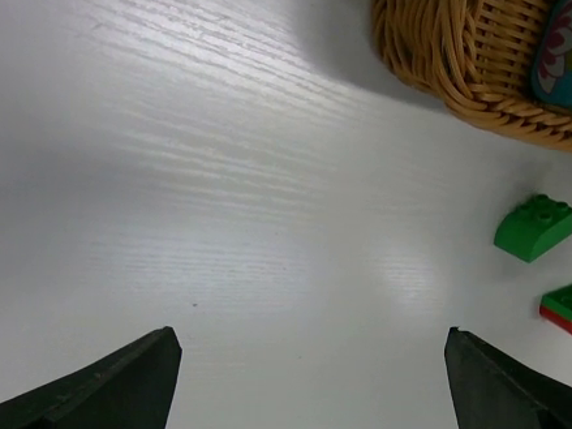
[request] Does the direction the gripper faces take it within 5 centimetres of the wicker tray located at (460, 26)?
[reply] nope
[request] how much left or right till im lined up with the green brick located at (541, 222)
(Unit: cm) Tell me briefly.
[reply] Approximately 14.7 centimetres to the right.
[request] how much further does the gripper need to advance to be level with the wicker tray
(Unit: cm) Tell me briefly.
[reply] 10.4 centimetres ahead.
